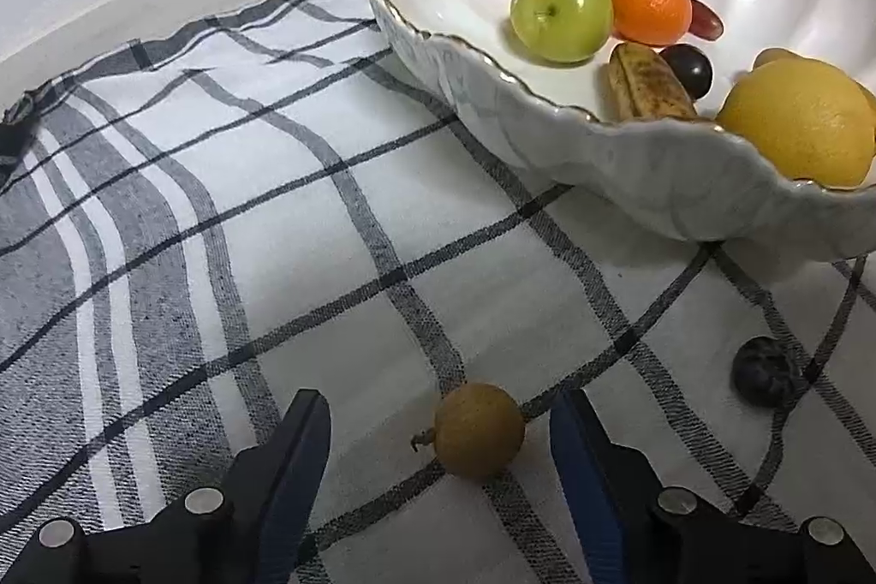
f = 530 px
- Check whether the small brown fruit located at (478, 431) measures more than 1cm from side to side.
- yes
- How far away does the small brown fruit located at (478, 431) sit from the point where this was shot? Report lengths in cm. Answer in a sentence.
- The z-distance from the camera to the small brown fruit located at (478, 431) is 11.5cm.
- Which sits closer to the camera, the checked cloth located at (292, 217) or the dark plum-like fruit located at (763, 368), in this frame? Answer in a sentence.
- For the checked cloth located at (292, 217) versus the dark plum-like fruit located at (763, 368), closer to the camera is the dark plum-like fruit.
